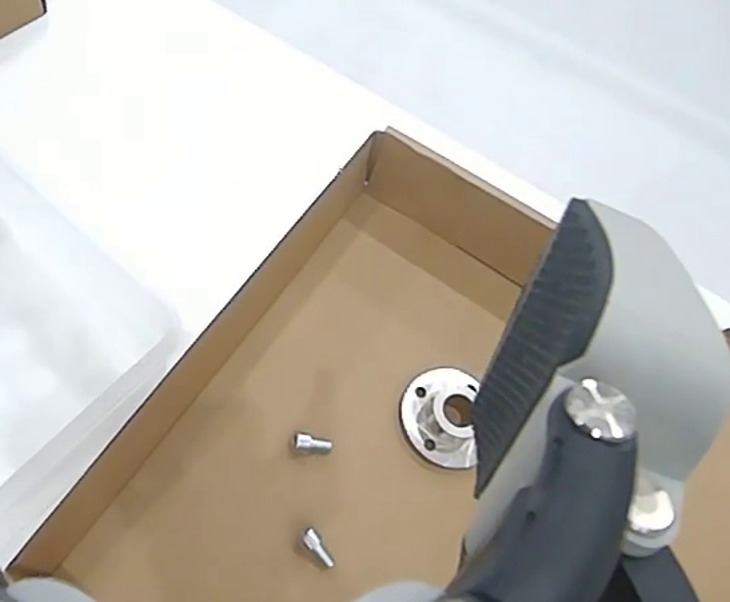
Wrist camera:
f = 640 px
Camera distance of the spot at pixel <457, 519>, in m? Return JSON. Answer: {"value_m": 0.370}
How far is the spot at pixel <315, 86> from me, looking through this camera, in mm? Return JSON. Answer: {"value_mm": 452}
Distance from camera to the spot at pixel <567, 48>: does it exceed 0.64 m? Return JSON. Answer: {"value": true}
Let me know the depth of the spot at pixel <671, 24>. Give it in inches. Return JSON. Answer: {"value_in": 46.4}
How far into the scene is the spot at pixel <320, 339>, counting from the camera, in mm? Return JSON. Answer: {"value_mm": 388}
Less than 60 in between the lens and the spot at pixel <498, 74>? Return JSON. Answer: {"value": true}
